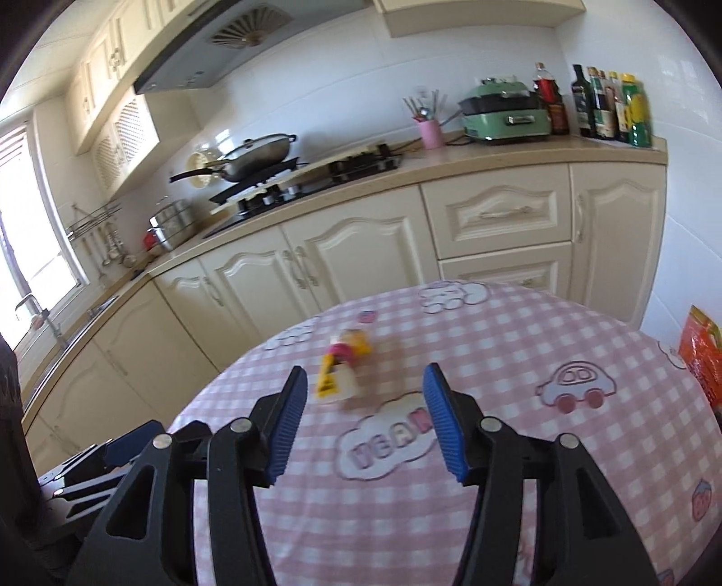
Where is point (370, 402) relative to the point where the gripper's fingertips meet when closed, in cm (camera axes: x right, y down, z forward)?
(0.4, 5.0, 10.0)

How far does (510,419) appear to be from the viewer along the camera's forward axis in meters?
0.169

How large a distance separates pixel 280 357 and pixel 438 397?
25.6 cm

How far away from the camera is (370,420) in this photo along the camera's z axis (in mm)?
213

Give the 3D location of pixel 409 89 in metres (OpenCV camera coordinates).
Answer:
(0.191, -0.888, 0.900)

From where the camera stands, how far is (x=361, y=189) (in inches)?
26.30

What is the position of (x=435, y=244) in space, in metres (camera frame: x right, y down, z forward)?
(0.192, -0.155, 0.721)

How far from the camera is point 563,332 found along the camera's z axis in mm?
205

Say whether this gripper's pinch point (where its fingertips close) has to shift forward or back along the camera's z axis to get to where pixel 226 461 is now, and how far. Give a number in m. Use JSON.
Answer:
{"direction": "back", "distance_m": 0.071}

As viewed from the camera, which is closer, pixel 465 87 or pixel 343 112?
pixel 465 87

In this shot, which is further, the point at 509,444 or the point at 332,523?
the point at 332,523

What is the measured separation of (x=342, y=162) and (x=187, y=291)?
842mm

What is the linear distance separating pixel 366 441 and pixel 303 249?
69.4cm

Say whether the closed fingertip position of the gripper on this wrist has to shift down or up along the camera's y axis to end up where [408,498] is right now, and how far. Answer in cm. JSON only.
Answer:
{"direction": "down", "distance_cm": 9.4}

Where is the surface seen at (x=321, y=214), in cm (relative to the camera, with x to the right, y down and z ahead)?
(-11.8, -24.0, 73.1)

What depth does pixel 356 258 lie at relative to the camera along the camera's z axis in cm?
79.5

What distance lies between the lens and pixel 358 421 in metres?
0.216

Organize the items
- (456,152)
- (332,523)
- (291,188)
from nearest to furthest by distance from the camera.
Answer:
(332,523) < (456,152) < (291,188)

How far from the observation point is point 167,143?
0.983 meters

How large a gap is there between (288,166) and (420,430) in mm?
1106

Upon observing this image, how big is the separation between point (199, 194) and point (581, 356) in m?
1.808

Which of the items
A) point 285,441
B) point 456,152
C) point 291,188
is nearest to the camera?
point 285,441

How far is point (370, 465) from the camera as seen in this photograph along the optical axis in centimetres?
17.9

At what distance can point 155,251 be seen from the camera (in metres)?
1.425

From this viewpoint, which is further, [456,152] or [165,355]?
[165,355]

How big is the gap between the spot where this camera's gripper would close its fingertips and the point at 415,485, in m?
0.097

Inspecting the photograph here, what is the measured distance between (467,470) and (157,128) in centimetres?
156.0
